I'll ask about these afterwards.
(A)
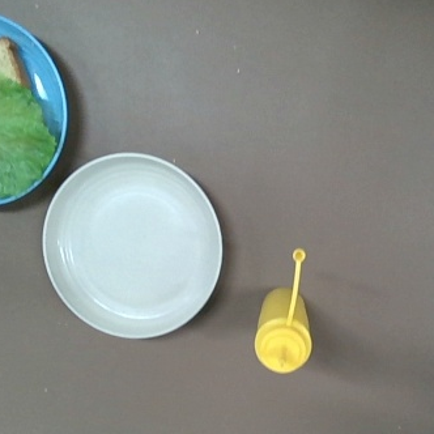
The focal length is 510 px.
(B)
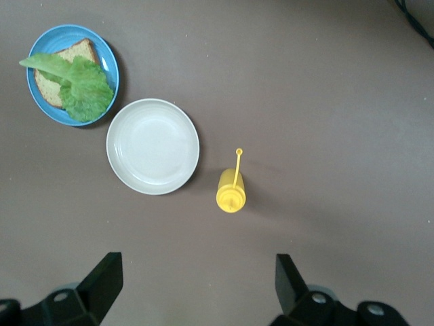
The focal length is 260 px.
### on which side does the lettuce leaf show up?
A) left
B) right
A) left

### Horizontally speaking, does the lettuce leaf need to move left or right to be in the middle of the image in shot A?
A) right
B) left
A) right

